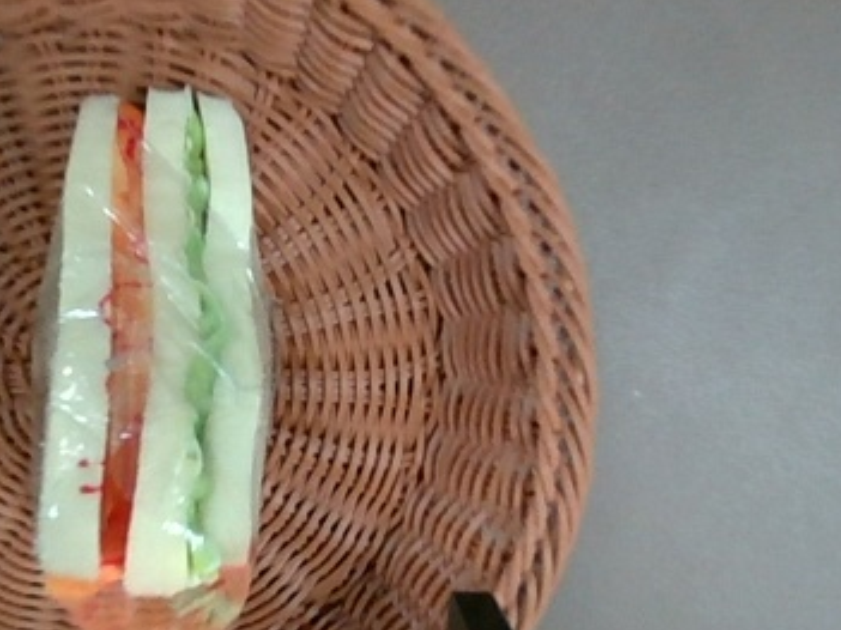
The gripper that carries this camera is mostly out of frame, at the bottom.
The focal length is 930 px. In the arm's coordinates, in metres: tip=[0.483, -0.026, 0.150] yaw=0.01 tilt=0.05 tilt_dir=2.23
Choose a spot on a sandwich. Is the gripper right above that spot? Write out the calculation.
Sandwich: at (154, 374)
Where the gripper would land: (248, 523)
Error right in the picture ≈ -0.022 m
Error up in the picture ≈ 0.032 m
Picture right, in the arm's axes = (cos(yaw), sin(yaw)) = (cos(0.01), sin(0.01)) = (1.000, 0.010)
Picture up, in the arm's axes = (-sin(yaw), cos(yaw)) = (-0.010, 1.000)
Move = error right × picture right + error up × picture up = -0.022 × (1.000, 0.010) + 0.032 × (-0.010, 1.000) = (-0.022, 0.032) m
New position = tip + move = (0.483, -0.026) + (-0.022, 0.032) = (0.461, 0.006) m
Length of the move = √((-0.022)² + 0.032²) = 0.039 m
Lined up (within 0.02 m)? 0.039 ≥ 0.02, so no
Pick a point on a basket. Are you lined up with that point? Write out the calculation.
Basket: at (482, 231)
Where the gripper would land: (248, 523)
Error right in the picture ≈ 0.063 m
Error up in the picture ≈ 0.062 m
Picture right, in the arm's axes = (cos(yaw), sin(yaw)) = (cos(0.01), sin(0.01)) = (1.000, 0.010)
Picture up, in the arm's axes = (-sin(yaw), cos(yaw)) = (-0.010, 1.000)
Move = error right × picture right + error up × picture up = 0.063 × (1.000, 0.010) + 0.062 × (-0.010, 1.000) = (0.062, 0.063) m
New position = tip + move = (0.483, -0.026) + (0.062, 0.063) = (0.545, 0.037) m
Length of the move = √(0.062² + 0.063²) = 0.088 m
Lined up (within 0.02 m)? 0.088 ≥ 0.02, so no
